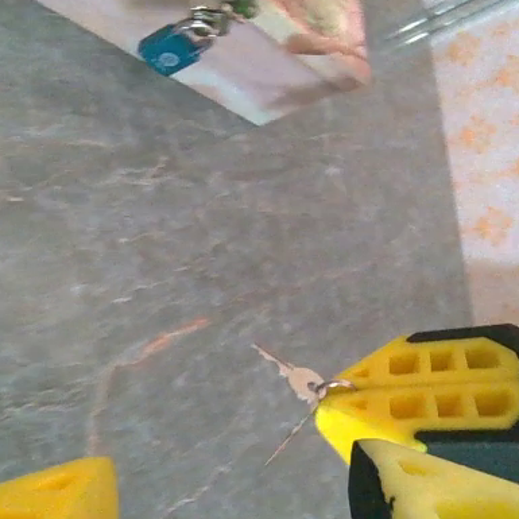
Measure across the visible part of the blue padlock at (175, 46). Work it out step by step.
Physical size ≈ 2.4 cm
Edges: (165, 27), (186, 66)
Size in pixels = √((186 - 165)² + (66 - 27)²) = 44 px
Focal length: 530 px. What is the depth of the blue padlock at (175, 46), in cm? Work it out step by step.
Depth = focal length × physical size / size in pixels = 530 × 2.4 / 44 = 28.9 cm
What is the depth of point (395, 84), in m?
0.638
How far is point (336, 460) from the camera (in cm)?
39.3
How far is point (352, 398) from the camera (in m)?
0.172
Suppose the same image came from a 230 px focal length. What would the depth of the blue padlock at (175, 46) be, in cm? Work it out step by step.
Depth = focal length × physical size / size in pixels = 230 × 2.4 / 44 = 12.5 cm
